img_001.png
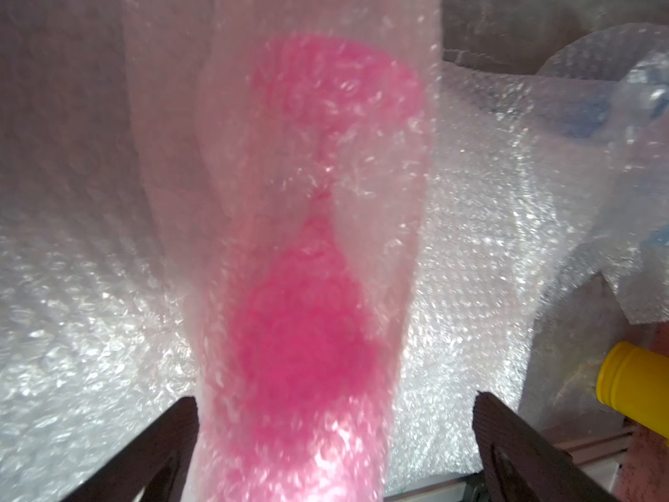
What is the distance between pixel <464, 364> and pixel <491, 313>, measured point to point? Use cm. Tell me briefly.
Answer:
Around 5.1 cm, point to point.
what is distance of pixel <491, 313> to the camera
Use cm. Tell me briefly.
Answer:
Roughly 25.2 cm.
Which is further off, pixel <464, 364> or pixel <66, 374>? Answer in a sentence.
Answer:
It would be pixel <464, 364>.
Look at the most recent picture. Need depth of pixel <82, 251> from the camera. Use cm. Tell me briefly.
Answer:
Maybe 13.6 cm.
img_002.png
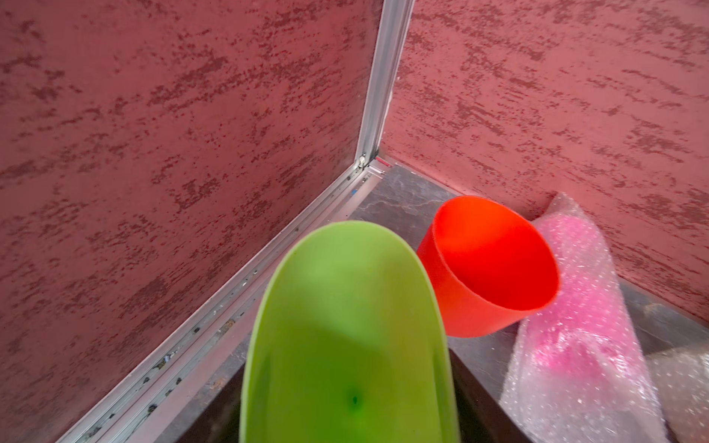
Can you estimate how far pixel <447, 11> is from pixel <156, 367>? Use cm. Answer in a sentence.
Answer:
My estimate is 54.4 cm.
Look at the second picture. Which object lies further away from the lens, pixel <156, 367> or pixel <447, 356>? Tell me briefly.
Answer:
Farther: pixel <156, 367>
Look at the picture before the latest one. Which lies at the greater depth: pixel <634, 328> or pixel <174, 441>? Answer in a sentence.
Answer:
Pixel <634, 328> is farther.
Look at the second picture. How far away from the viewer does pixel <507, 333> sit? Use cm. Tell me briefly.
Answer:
Looks like 30.7 cm.
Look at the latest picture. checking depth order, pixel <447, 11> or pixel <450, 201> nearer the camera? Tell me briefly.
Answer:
pixel <450, 201>
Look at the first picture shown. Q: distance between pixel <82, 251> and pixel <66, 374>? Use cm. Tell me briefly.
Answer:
roughly 5.9 cm
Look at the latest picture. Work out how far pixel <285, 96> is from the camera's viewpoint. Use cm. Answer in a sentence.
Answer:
Its depth is about 26.7 cm.
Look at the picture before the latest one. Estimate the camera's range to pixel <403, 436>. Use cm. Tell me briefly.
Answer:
About 24.5 cm.
